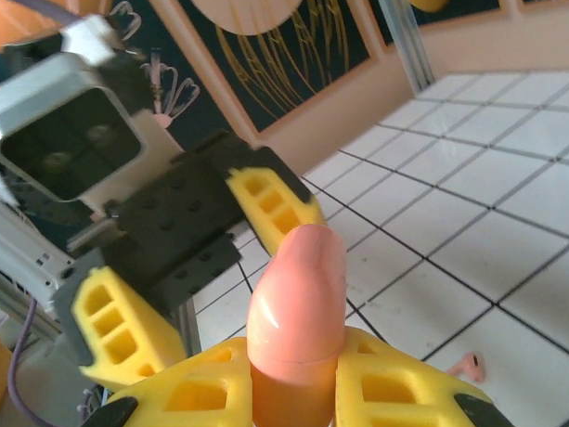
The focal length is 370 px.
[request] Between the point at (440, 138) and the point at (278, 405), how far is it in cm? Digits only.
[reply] 62.4
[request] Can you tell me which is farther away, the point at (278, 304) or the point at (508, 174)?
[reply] point at (508, 174)
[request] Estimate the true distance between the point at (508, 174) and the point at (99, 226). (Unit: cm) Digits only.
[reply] 47.3
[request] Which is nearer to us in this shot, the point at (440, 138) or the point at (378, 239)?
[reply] point at (378, 239)
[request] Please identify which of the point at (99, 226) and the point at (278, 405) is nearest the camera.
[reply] point at (278, 405)
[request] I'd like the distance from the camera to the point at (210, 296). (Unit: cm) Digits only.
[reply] 59.7
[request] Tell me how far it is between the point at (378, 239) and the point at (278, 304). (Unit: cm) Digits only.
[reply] 43.9
